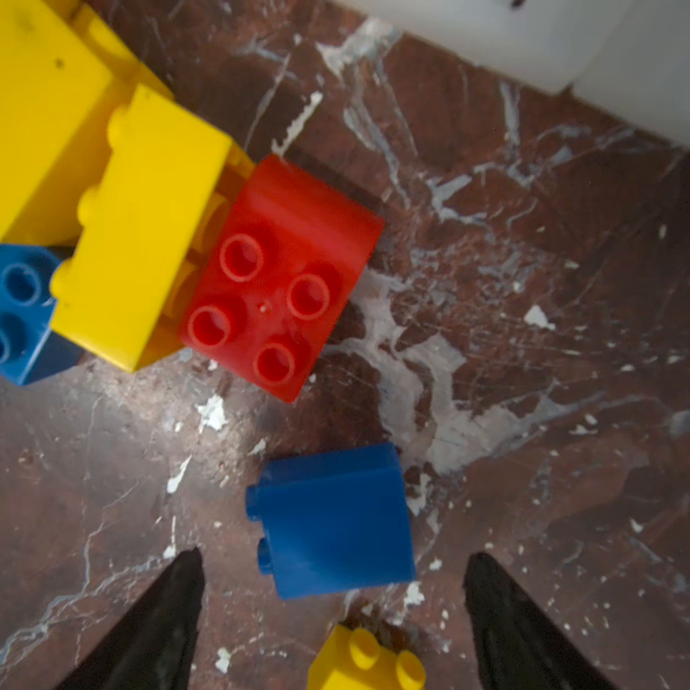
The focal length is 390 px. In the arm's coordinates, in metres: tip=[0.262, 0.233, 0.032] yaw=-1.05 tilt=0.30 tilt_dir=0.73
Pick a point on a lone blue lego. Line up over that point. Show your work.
Lone blue lego: pixel (334, 519)
Going straight down, the gripper lands at: (327, 546)
Offset right in the image ≈ 0.002 m
Offset up in the image ≈ 0.007 m
Image right, in the arm's axes = (cos(yaw), sin(yaw)) = (cos(-1.05), sin(-1.05)) = (0.498, -0.867)
Image up, in the arm's axes = (-sin(yaw), cos(yaw)) = (0.867, 0.498)
Move = offset right × image right + offset up × image up = 0.002 × (0.498, -0.867) + 0.007 × (0.867, 0.498) = (0.007, 0.002) m
New position = tip + move = (0.262, 0.233) + (0.007, 0.002) = (0.269, 0.235) m
Length of the move = √(0.007² + 0.002²) = 0.007 m
Already lined up (within 0.02 m)? 0.007 < 0.02, so yes
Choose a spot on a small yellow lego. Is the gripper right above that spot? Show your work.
Small yellow lego: pixel (364, 660)
Going straight down, the gripper lands at: (327, 546)
Offset right in the image ≈ 0.010 m
Offset up in the image ≈ -0.038 m
Image right, in the arm's axes = (cos(yaw), sin(yaw)) = (cos(-1.05), sin(-1.05)) = (0.498, -0.867)
Image up, in the arm's axes = (-sin(yaw), cos(yaw)) = (0.867, 0.498)
Move = offset right × image right + offset up × image up = 0.010 × (0.498, -0.867) + (-0.038) × (0.867, 0.498) = (-0.028, -0.028) m
New position = tip + move = (0.262, 0.233) + (-0.028, -0.028) = (0.234, 0.205) m
Length of the move = √((-0.028)² + (-0.028)²) = 0.040 m
Lined up (within 0.02 m)? 0.040 ≥ 0.02, so no
